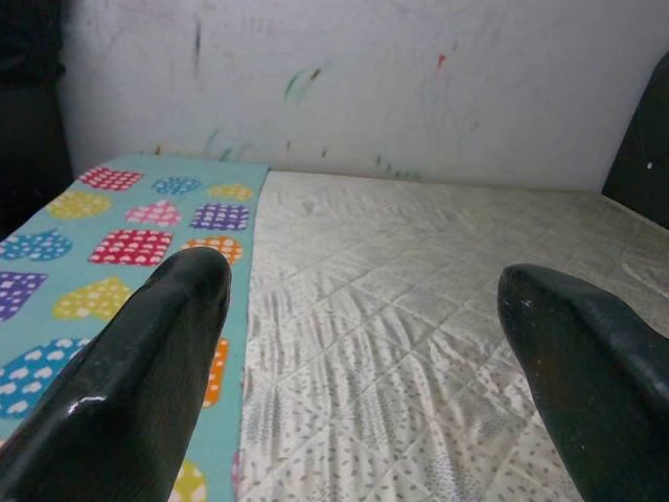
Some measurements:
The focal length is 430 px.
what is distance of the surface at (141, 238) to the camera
Approx. 0.866 metres.
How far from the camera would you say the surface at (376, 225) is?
Approx. 1.064 metres.
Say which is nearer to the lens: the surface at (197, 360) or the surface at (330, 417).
The surface at (197, 360).
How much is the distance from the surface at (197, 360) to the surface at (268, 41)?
Approx. 1.292 metres.
